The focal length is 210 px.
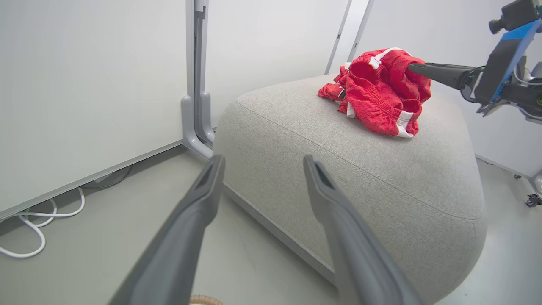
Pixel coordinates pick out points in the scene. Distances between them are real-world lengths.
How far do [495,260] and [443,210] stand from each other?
675 millimetres

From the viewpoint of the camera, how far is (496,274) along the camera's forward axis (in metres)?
0.593

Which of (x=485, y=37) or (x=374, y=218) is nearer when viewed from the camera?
(x=374, y=218)

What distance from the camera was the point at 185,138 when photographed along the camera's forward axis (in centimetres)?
74.9

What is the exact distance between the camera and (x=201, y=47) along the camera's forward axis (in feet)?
2.095

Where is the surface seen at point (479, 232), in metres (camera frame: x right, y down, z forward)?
(0.297, 0.125, 0.281)

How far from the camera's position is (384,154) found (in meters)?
0.350

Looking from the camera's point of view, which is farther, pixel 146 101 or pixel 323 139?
pixel 146 101

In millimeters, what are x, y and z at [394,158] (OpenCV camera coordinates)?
(205, 21, 343)

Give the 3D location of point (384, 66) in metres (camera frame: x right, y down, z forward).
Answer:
(0.224, -0.158, 0.405)

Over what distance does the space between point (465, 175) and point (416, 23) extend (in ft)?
3.722

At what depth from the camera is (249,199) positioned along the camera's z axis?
0.505 metres

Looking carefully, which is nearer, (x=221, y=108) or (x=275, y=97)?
(x=275, y=97)

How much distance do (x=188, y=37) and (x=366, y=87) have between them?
50.7 cm

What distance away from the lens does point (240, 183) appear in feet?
1.647

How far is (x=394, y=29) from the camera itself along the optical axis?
118.1cm

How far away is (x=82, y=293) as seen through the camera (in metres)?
0.390

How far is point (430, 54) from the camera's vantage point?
3.587 ft

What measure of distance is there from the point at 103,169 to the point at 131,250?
0.803 feet

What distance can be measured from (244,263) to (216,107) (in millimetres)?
564

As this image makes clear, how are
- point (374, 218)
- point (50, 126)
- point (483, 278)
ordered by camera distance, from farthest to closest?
point (483, 278) → point (50, 126) → point (374, 218)

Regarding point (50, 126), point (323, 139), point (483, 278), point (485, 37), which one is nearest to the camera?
point (323, 139)

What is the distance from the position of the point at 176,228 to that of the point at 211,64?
0.725 metres
